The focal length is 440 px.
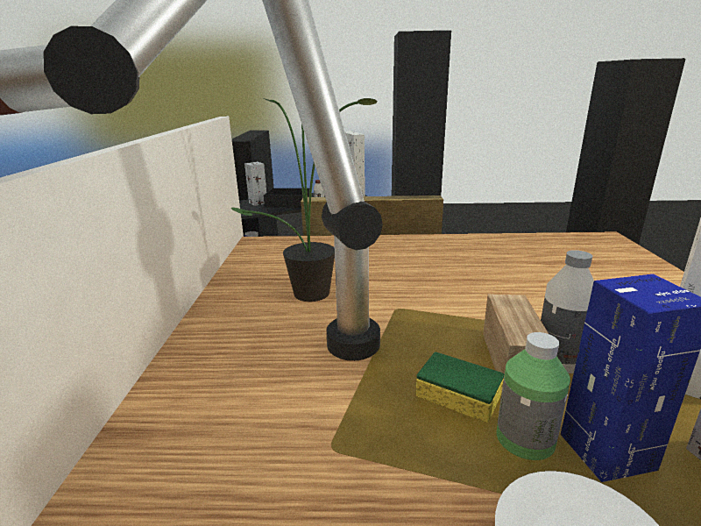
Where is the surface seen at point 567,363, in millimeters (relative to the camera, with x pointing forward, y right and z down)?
(588, 292, 135)

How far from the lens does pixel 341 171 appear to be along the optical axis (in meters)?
0.530

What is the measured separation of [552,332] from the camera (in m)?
0.584

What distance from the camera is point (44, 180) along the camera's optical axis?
426mm

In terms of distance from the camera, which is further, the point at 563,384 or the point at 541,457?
the point at 541,457

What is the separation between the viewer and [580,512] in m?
0.401

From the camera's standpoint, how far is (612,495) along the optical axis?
0.403m

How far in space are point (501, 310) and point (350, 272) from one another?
0.719 ft

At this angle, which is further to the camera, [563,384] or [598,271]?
[598,271]

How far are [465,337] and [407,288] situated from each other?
0.613 ft

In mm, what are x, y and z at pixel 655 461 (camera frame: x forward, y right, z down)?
(439, 307, 199)

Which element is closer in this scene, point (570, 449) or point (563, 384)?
point (563, 384)

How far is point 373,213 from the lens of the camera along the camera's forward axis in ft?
1.826

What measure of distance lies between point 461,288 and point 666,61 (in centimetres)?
171.5

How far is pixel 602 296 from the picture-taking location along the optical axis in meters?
0.409

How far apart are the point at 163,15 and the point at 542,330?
0.537 m

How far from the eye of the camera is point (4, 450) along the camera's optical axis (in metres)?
0.375

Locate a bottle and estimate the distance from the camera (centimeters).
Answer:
(533, 399), 43.4 centimeters

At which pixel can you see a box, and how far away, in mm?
(631, 373), 384 mm

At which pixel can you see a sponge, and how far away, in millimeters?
[460, 386], 522 millimeters
